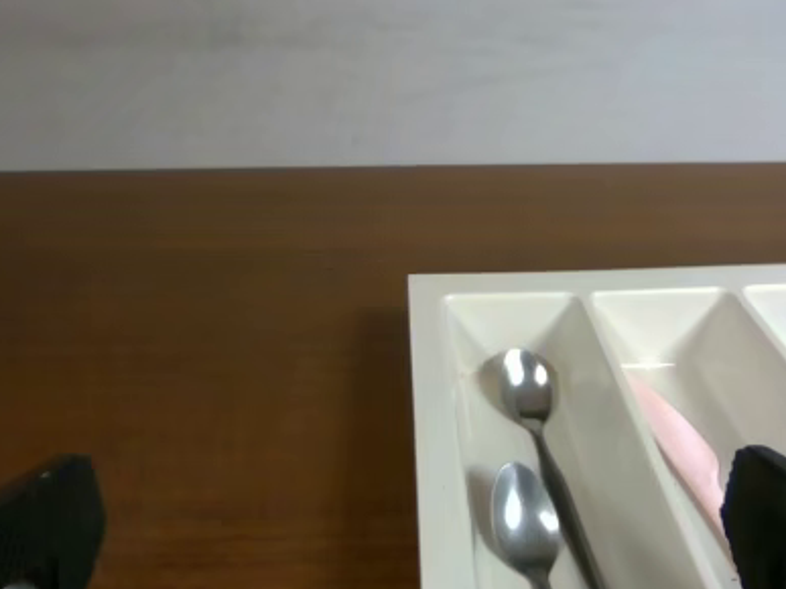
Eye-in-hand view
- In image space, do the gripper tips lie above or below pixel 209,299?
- below
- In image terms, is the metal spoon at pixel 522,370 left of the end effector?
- no
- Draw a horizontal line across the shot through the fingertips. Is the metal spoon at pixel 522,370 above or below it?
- above
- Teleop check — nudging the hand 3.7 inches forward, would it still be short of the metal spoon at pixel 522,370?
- yes
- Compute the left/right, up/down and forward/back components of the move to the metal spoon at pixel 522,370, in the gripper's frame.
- 2.1 inches right / 5.2 inches down / 8.2 inches forward
